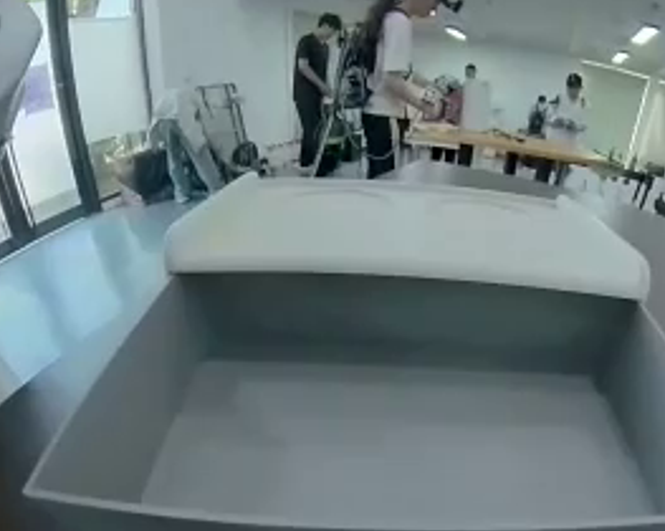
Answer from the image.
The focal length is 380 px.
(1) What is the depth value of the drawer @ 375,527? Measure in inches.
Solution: The camera is 3.6 in from the drawer @ 375,527.
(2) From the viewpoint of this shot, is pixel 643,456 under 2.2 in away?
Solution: no
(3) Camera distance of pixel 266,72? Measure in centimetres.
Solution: 473.2 cm from the camera.
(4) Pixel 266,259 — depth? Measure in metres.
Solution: 0.190 m or so.
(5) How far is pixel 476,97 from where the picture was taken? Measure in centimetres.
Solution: Approximately 191.8 cm.
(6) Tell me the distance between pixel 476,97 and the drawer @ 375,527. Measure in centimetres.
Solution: Straight line: 217.5 cm.
